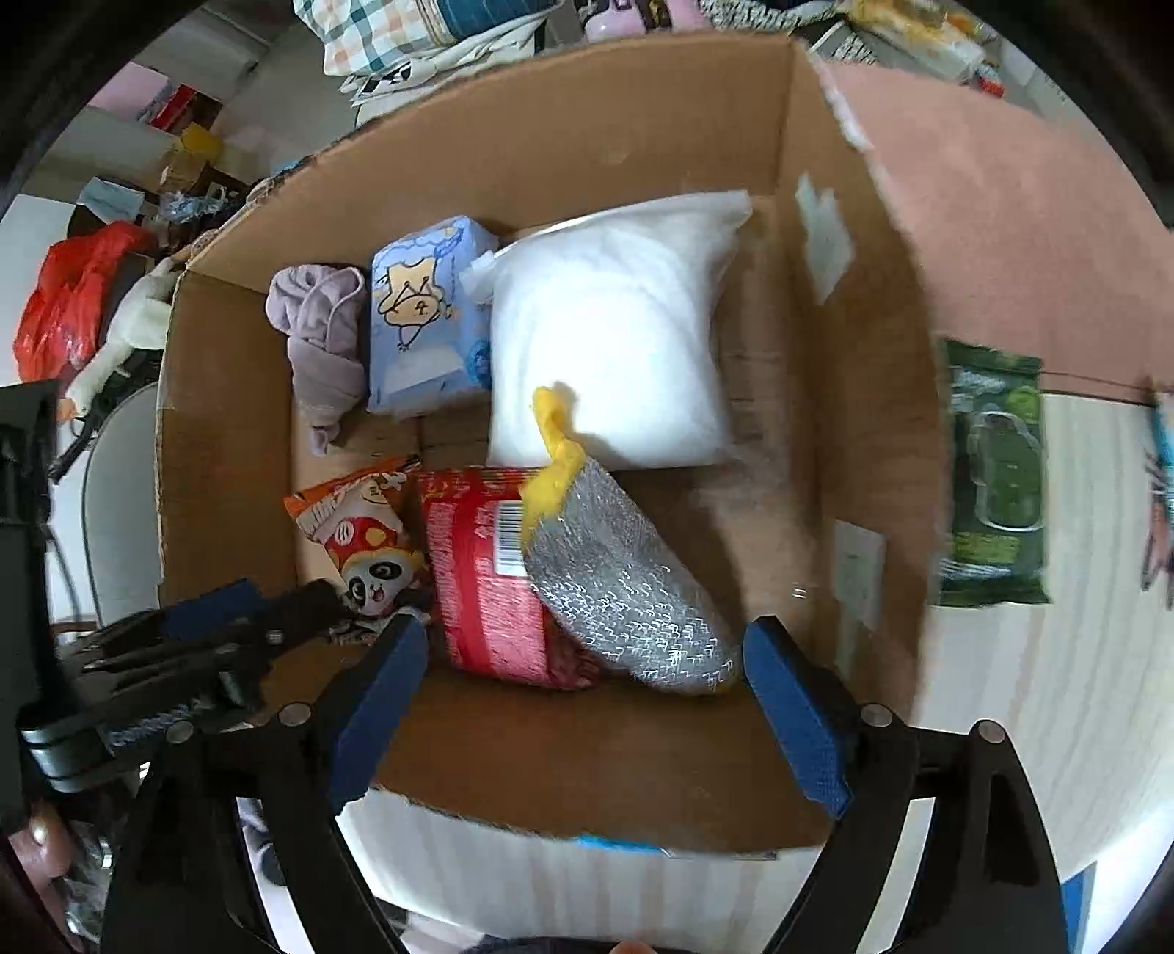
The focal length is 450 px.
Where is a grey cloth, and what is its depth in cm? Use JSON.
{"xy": [315, 303], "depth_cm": 19.8}
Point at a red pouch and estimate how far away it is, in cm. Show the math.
Position in the image: (499, 630)
Endpoints: (486, 468), (527, 682)
Apparent size = sqrt((527 - 486)^2 + (682 - 468)^2) = 218 px
Actual size ≈ 9.1 cm
Distance = focal length * actual size / apparent size = 450 * 9.1 / 218 = 18.8 cm
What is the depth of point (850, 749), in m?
0.062
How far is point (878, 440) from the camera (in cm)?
11.5
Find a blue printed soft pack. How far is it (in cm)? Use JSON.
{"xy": [430, 332], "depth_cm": 19.2}
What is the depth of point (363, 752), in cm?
7.0
